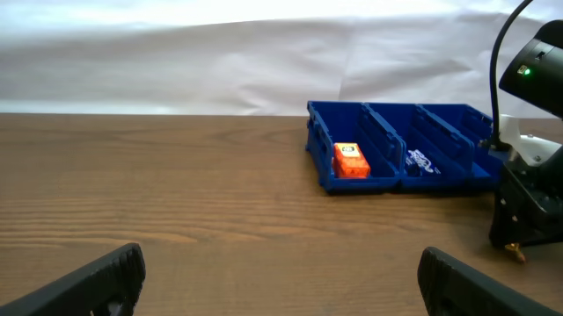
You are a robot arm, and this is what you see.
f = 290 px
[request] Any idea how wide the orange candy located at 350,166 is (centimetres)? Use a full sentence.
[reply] To grasp the orange candy located at 350,166, the gripper must open about 4.4 centimetres.
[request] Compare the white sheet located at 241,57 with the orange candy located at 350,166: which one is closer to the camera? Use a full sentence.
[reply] Checking the white sheet located at 241,57 against the orange candy located at 350,166, the one with less depth is the orange candy.
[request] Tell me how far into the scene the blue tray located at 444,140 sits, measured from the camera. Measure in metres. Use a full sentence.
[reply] Along the camera's viewing axis, the blue tray located at 444,140 is 0.428 metres out.
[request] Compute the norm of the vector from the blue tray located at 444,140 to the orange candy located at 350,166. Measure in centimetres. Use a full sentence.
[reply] Taking depth into account, the blue tray located at 444,140 and the orange candy located at 350,166 are 16.2 centimetres apart.
